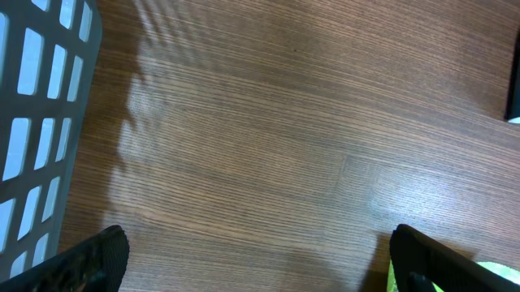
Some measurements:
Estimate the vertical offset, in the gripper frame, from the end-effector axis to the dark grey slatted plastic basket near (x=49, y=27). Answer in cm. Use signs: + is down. -6.8
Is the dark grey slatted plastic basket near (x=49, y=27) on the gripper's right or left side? left
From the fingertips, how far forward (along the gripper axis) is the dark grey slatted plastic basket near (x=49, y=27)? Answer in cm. 7.3
